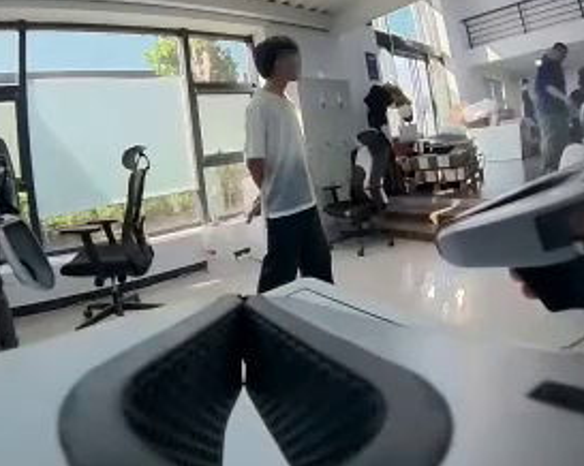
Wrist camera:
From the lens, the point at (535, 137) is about 527.2 cm away.
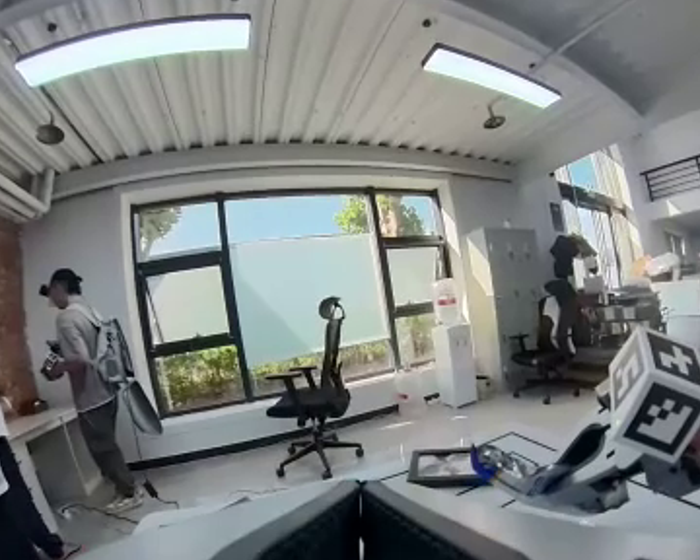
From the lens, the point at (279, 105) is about 239.6 cm away.
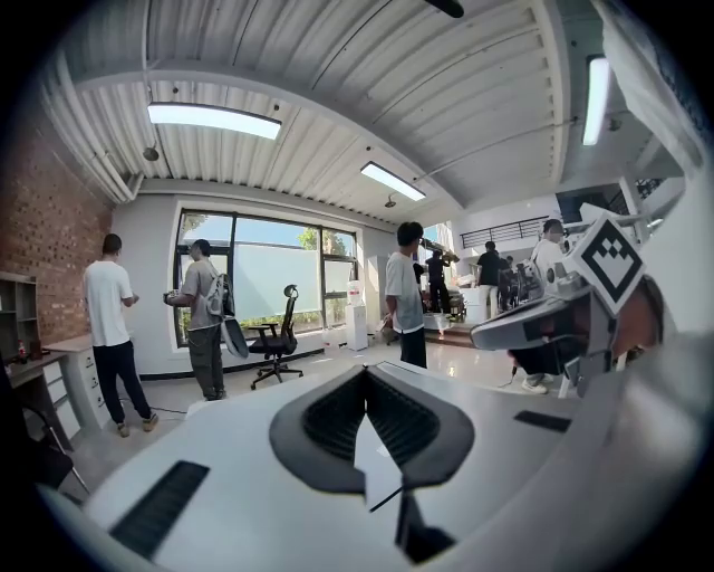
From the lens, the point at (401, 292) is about 131.8 cm away.
